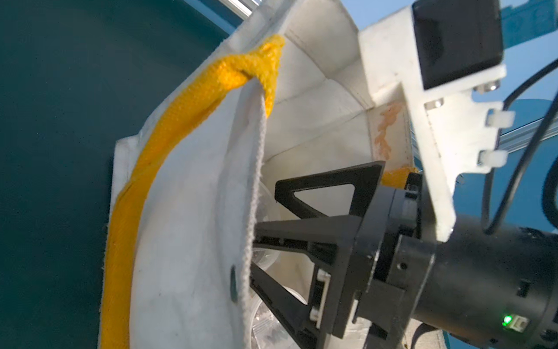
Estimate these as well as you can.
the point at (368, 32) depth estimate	5.1 in
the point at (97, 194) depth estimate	10.6 in
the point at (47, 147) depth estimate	10.0 in
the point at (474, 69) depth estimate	4.7 in
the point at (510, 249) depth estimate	5.8 in
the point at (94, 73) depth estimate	12.2 in
